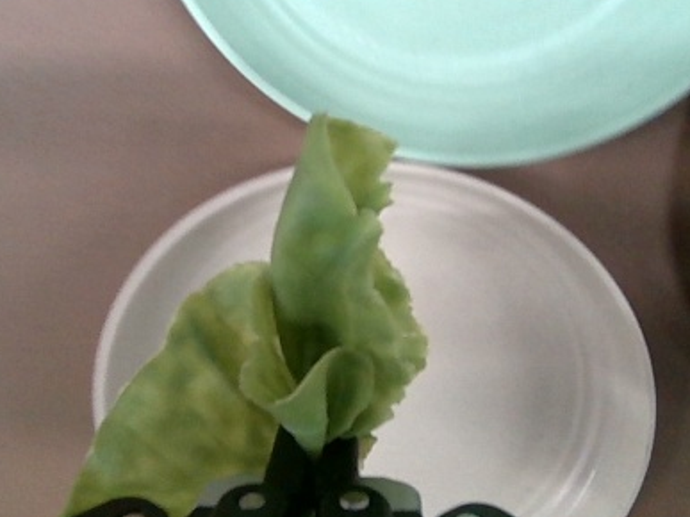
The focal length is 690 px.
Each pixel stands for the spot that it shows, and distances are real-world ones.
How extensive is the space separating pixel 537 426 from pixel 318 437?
151mm

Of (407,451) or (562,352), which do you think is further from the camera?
(407,451)

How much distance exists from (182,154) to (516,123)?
0.115 m

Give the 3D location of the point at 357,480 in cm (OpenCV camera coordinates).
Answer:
(0.2, 4.0, 13.0)

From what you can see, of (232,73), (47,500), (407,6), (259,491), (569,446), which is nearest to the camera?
(259,491)

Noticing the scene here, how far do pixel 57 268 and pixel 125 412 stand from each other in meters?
0.119

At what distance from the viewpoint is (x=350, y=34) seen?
21.3cm

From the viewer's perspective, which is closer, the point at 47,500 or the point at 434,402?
the point at 434,402

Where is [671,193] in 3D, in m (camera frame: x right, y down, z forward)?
(0.113, -0.023, 0.234)

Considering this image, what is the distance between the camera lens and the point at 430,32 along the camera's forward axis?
213mm

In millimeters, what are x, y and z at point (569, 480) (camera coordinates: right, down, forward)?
(84, 83, 262)

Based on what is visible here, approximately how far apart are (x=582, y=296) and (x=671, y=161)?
0.055m

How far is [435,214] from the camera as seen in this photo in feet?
0.761

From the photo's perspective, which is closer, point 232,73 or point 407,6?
point 407,6

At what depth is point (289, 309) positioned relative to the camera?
0.458 ft

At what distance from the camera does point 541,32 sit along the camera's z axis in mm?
210

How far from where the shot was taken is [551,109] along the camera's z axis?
0.688ft

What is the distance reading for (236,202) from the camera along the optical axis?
0.225 metres

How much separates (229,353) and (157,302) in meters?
0.100

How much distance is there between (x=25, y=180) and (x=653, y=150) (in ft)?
0.728

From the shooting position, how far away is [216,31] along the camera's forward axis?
0.198 metres

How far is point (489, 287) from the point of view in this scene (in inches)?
9.49

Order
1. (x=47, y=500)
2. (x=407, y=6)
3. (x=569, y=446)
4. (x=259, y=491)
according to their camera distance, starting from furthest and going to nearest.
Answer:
1. (x=47, y=500)
2. (x=569, y=446)
3. (x=407, y=6)
4. (x=259, y=491)
